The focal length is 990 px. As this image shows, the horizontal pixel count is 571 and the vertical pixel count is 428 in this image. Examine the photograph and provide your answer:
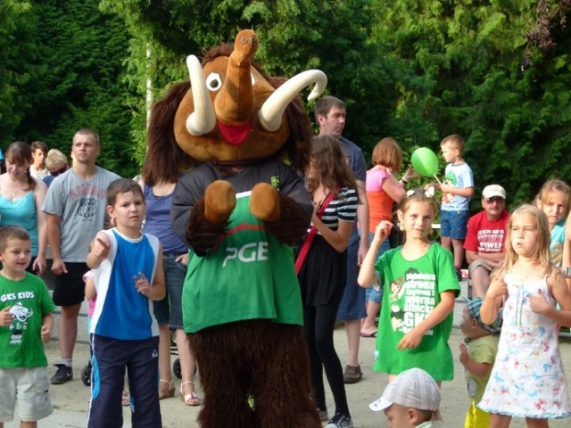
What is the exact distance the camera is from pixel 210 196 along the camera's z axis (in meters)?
4.54

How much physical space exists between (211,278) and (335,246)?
140 centimetres

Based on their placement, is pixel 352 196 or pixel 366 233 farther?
pixel 366 233

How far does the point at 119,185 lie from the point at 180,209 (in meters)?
0.93

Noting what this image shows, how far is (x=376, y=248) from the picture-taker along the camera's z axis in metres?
5.46

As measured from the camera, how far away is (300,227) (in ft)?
15.6

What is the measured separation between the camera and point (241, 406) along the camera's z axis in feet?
16.1

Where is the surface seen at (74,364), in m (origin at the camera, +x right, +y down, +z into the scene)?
(-1.75, 1.25, 8.21)

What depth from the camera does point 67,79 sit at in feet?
71.7

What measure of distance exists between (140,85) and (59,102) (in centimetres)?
661

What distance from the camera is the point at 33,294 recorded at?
5.84 metres

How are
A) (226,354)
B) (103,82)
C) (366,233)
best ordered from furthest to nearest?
(103,82)
(366,233)
(226,354)

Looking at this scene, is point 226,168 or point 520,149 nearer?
point 226,168

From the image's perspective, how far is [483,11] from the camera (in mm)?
17062

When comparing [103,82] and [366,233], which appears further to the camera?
[103,82]

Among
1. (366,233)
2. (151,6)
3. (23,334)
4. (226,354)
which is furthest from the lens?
(151,6)

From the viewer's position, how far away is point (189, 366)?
6793 mm

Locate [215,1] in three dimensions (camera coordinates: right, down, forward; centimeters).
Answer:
(-101, -306, 1420)

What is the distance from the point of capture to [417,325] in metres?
5.36

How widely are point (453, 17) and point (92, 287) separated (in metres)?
13.0

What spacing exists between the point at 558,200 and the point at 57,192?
12.3 ft

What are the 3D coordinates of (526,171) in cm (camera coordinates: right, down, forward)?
(413, -72, 1691)

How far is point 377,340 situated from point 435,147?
11.9 metres
